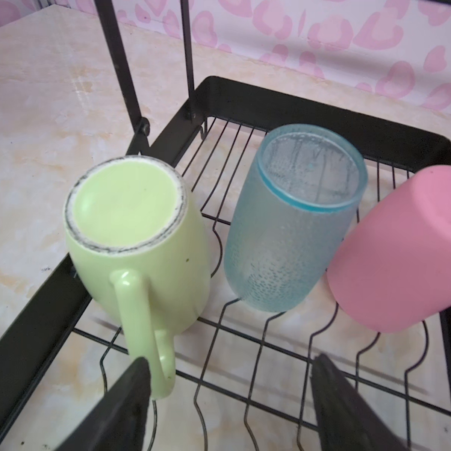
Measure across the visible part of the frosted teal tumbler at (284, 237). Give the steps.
Real span ≈ 12.6 cm
Edge pixels: (256, 308), (327, 130)
Span in the image = √((327 − 256)² + (308 − 130)²) = 192 px
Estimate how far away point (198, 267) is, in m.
0.145
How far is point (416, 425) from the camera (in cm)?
18.9
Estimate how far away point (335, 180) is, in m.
0.126
